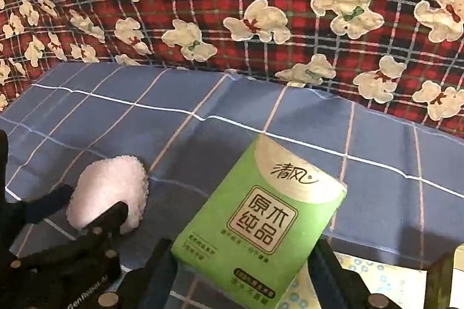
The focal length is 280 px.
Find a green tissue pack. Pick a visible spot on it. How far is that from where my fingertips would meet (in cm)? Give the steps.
Where the fingertips would meet: pixel (243, 249), depth ~ 12.9 cm
Green tissue pack: pixel (254, 233), depth ~ 10.7 cm
Ahead = object depth - fingertip depth = 10.7 - 12.9 = -2.2 cm
Right of the fingertips ~ 0.4 cm
Down from the fingertips ~ -1.3 cm
Straight-line distance = sqrt(ahead**2 + right**2 + down**2) = sqrt((-2.2)**2 + 0.4**2 + (-1.3)**2) = 2.6 cm
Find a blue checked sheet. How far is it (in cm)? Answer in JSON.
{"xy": [426, 192], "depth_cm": 24.3}
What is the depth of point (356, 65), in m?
0.289
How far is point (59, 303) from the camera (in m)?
0.102
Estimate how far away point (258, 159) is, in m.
0.120
